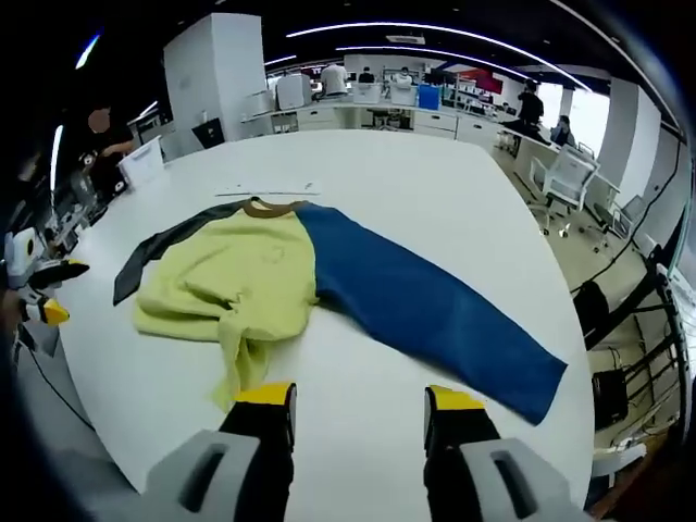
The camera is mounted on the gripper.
Question: Camera-wise, point (481, 323) or point (189, 197), which is closer?
Answer: point (481, 323)

Question: Camera-wise, point (489, 381) or point (544, 208), which is closer?
Answer: point (489, 381)

Question: Camera-wise, point (489, 278) or point (501, 390), which is closer?
Answer: point (501, 390)

Question: Let me know the depth of point (226, 290). Write numbers in words.
Answer: twenty-five centimetres

Question: What's the 3D distance point (489, 381) to point (481, 323)? Write numbers in words.
Answer: six centimetres

Question: Judging from the image, how far is point (489, 278) from point (226, 290)? Write numbers in words.
Answer: thirty-three centimetres

